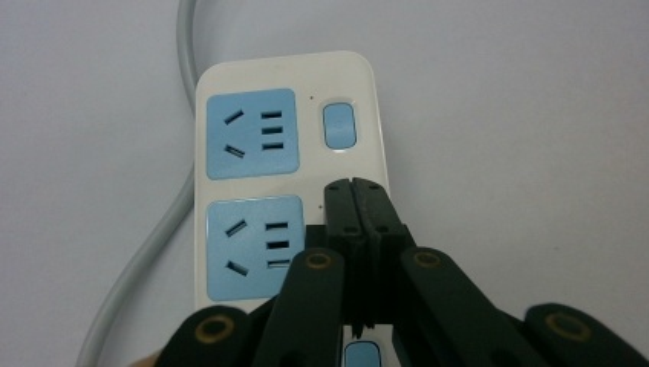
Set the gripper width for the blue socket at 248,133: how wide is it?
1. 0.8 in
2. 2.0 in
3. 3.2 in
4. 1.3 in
4.

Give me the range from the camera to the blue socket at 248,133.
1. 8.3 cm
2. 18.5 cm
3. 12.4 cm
3.

